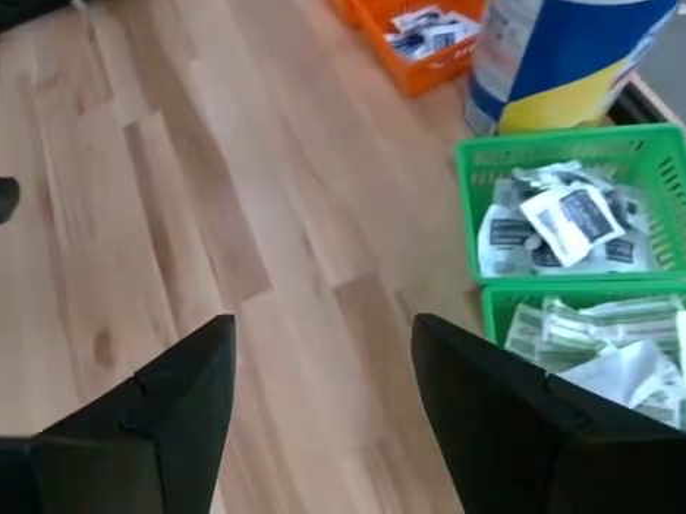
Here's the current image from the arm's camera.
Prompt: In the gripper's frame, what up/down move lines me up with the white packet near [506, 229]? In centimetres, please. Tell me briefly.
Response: The gripper should go 4.8 cm down.

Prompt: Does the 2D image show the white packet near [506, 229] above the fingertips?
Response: Yes.

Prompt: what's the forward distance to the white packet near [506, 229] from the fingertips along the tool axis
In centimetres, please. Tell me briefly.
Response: That'd be 22.1 cm.

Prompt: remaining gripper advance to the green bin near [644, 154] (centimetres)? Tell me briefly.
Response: Roughly 25.4 cm.

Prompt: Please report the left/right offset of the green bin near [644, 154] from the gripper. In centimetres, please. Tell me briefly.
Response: 25.4 cm to the right, more or less.

